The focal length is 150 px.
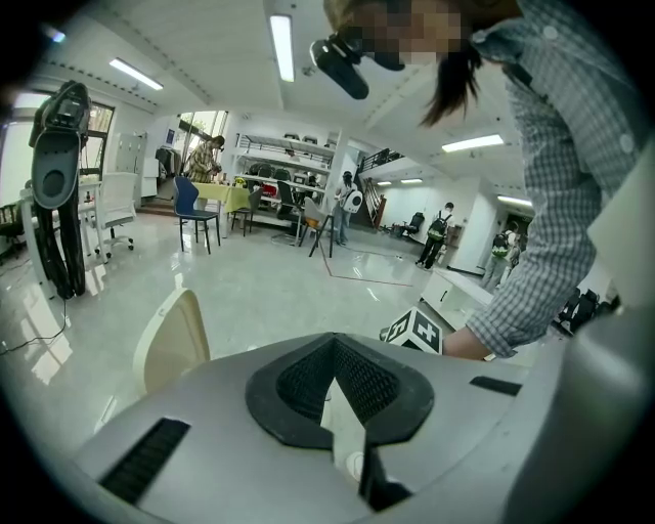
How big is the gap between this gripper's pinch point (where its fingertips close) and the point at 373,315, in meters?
1.26

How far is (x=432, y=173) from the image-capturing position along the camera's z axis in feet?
12.76

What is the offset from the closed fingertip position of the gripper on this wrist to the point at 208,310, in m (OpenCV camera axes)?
(-0.819, 0.271, 0.723)

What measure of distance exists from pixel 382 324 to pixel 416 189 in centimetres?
556.1

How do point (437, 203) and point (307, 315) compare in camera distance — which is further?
point (437, 203)

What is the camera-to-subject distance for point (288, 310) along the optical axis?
107.5cm

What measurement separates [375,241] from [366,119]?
2.95m

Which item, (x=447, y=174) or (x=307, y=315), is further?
(x=447, y=174)

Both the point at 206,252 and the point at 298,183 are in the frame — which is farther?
the point at 298,183

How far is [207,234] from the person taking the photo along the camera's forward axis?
1.39 metres

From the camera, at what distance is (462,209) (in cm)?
341.9

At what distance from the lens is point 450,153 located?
2658 millimetres

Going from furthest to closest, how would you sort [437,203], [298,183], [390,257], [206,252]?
[437,203]
[390,257]
[298,183]
[206,252]

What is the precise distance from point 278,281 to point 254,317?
497mm

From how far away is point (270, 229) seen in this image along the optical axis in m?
2.99

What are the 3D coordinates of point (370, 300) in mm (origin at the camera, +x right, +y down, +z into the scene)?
(387, 386, 1474)

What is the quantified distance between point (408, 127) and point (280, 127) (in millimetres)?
5684

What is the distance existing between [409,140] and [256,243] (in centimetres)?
406.3

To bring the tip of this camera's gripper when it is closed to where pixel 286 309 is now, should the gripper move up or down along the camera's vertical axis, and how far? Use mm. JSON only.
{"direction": "down", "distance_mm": 300}

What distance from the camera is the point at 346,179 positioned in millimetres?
2749

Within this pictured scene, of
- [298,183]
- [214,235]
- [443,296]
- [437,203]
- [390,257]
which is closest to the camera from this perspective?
[443,296]

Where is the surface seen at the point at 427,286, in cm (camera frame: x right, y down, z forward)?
(106.0, 27.5, 154.8)

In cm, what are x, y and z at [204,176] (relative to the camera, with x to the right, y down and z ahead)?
(-191.8, -127.9, 176.2)

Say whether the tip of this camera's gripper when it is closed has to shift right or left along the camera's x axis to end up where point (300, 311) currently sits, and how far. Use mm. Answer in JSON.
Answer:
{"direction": "left", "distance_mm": 239}

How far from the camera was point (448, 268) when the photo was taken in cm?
378.5

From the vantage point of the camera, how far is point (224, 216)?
191.5 cm

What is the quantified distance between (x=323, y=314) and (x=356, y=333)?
0.28 metres
